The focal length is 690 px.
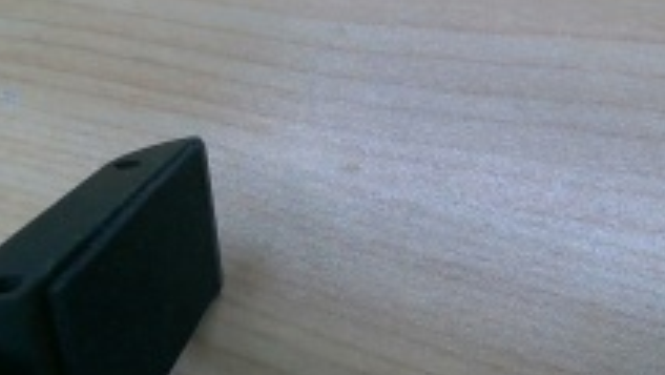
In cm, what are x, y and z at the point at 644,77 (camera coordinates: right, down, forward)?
(5.1, -1.8, 10.6)

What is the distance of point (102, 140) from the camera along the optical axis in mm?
117

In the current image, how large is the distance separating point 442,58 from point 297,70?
24 mm

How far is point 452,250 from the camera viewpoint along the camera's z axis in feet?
0.33

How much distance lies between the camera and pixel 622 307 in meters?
0.09

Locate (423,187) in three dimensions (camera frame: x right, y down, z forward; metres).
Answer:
(0.014, 0.000, 0.105)

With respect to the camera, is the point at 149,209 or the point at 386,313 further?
the point at 386,313

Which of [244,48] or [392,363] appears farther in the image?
[244,48]

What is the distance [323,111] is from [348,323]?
3.4cm

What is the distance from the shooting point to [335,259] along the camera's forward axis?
10.3 cm

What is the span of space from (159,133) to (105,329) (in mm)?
51

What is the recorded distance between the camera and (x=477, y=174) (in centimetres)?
10.4

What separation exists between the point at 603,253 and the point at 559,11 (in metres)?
0.04

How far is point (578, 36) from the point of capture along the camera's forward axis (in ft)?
0.36

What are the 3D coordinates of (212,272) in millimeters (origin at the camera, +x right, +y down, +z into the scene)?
(-16, 12, 101)

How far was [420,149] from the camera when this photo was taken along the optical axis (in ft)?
0.35

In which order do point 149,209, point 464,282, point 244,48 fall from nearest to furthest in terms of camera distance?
1. point 149,209
2. point 464,282
3. point 244,48

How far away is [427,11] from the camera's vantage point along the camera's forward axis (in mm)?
117

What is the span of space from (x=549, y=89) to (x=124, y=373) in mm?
73

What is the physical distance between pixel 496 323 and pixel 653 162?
3.6 cm

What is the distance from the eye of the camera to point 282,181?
109 mm

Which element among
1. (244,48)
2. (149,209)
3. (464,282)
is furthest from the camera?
(244,48)
